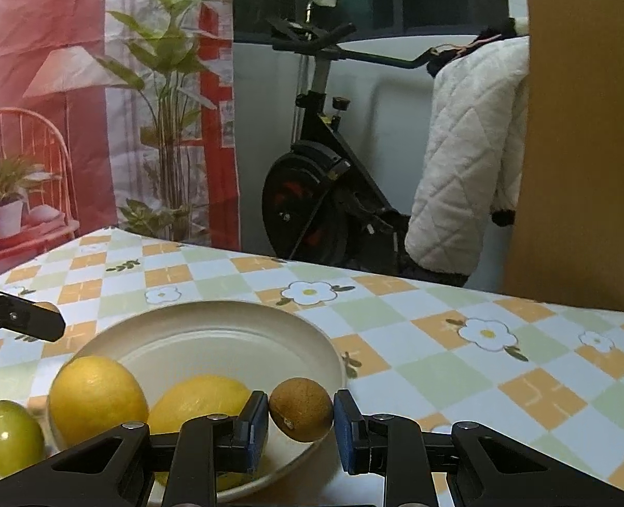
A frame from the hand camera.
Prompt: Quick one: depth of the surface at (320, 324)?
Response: The surface at (320, 324) sits about 33.7 centimeters away.

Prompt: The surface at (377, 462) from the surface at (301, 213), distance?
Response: It comes to 127.8 centimeters.

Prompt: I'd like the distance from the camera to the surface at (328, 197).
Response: Depth: 124.2 centimeters.

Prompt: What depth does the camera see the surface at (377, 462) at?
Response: It's roughly 9.2 centimeters from the lens.

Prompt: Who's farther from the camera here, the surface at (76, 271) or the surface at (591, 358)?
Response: The surface at (76, 271) is the farther one.

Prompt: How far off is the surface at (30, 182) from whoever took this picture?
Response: The depth is 78.7 centimeters.

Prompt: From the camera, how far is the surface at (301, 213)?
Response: It's roughly 135.3 centimeters from the lens.

